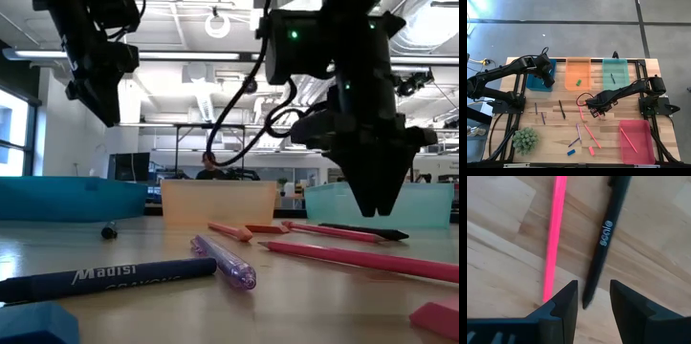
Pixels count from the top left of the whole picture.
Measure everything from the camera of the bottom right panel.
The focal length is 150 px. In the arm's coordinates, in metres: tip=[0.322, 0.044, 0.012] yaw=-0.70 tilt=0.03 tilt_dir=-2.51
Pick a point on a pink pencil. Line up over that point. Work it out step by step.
Pink pencil: pixel (553, 236)
Where the gripper would land: (594, 274)
Gap right in the image ≈ -0.031 m
Gap up in the image ≈ 0.031 m
Image right, in the arm's axes = (cos(yaw), sin(yaw)) = (cos(-0.70), sin(-0.70)) = (0.765, -0.644)
Image up, in the arm's axes = (-sin(yaw), cos(yaw)) = (0.644, 0.765)
Move = gap right · image right + gap up · image up = -0.031 · (0.765, -0.644) + 0.031 · (0.644, 0.765) = (-0.004, 0.044) m
Target = tip + move = (0.322, 0.044) + (-0.004, 0.044) = (0.318, 0.088) m
Distance to move = √((-0.004)² + 0.044²) = 0.044 m
Already lined up (within 0.02 m)? 0.044 ≥ 0.02, so no
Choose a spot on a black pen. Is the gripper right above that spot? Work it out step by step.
Black pen: pixel (602, 246)
Where the gripper would land: (594, 274)
Gap right in the image ≈ 0.005 m
Gap up in the image ≈ 0.025 m
Image right, in the arm's axes = (cos(yaw), sin(yaw)) = (cos(-0.70), sin(-0.70)) = (0.765, -0.644)
Image up, in the arm's axes = (-sin(yaw), cos(yaw)) = (0.644, 0.765)
Move = gap right · image right + gap up · image up = 0.005 · (0.765, -0.644) + 0.025 · (0.644, 0.765) = (0.020, 0.016) m
Target = tip + move = (0.322, 0.044) + (0.020, 0.016) = (0.342, 0.060) m
Distance to move = √(0.020² + 0.016²) = 0.026 m
Lined up (within 0.02 m)? 0.026 ≥ 0.02, so no
